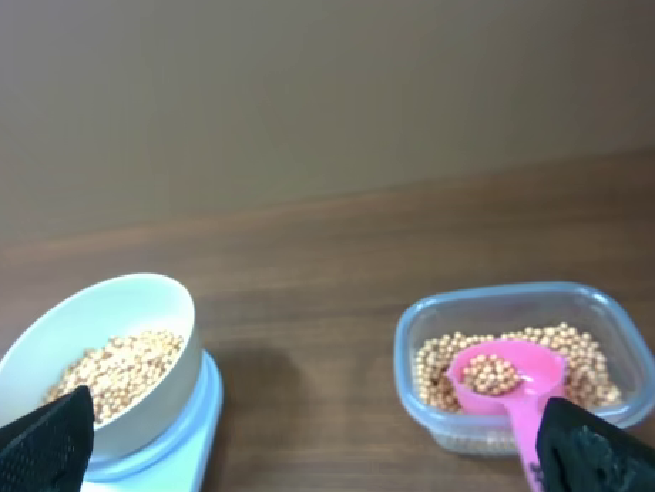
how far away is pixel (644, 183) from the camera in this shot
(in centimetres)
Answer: 54.1
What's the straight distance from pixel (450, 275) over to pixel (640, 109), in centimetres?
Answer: 32.4
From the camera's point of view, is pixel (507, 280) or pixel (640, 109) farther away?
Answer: pixel (640, 109)
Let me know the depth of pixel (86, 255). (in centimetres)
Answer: 67.4
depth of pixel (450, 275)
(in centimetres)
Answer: 48.7
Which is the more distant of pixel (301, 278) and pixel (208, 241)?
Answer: pixel (208, 241)
